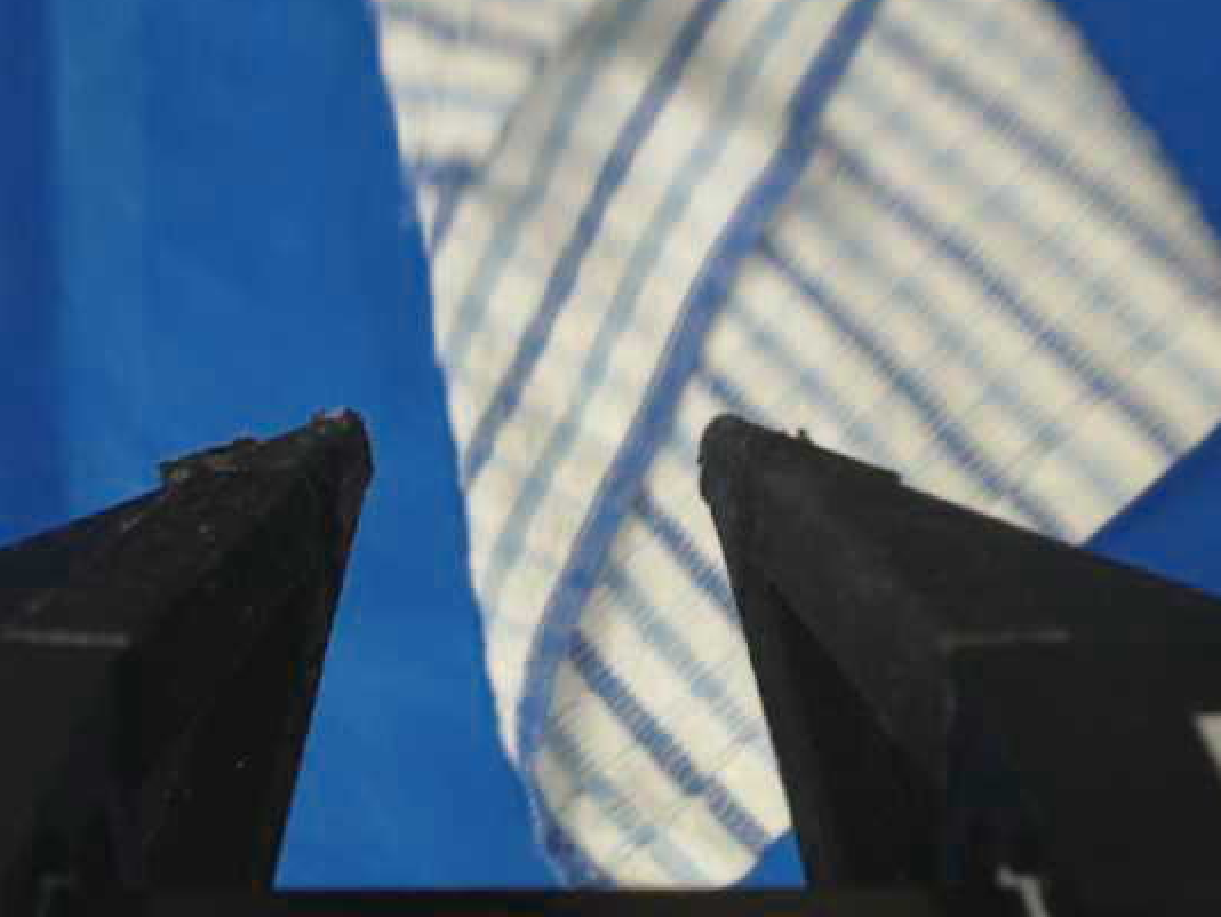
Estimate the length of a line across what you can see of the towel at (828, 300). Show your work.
Real span ≈ 15.3 cm
Edge pixels: (442, 368), (1210, 234)
Span in the image = √((1210 - 442)² + (368 - 234)²) = 780 px
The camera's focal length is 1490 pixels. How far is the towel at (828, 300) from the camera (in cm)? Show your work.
Distance from the camera = focal length × real span / span in the image = 1490 × 15.3 / 780 = 29.2 cm
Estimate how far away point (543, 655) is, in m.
0.271
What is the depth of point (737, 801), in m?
0.270
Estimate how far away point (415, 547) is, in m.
0.286
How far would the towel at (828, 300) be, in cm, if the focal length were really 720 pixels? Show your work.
Distance from the camera = focal length × real span / span in the image = 720 × 15.3 / 780 = 14.1 cm
